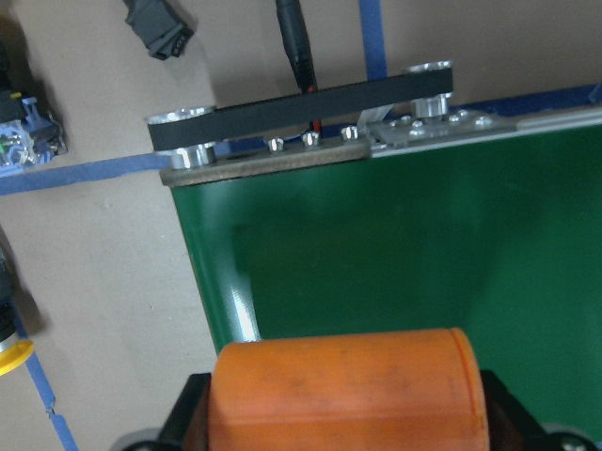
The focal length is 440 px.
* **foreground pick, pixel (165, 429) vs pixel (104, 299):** pixel (165, 429)
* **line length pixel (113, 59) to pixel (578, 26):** 9.0 inches
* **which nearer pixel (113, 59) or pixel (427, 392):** pixel (427, 392)
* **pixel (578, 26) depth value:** 8.2 inches
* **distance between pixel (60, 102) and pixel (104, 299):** 4.6 inches
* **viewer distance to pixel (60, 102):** 8.9 inches
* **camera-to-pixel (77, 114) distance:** 9.0 inches
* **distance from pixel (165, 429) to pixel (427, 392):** 2.8 inches
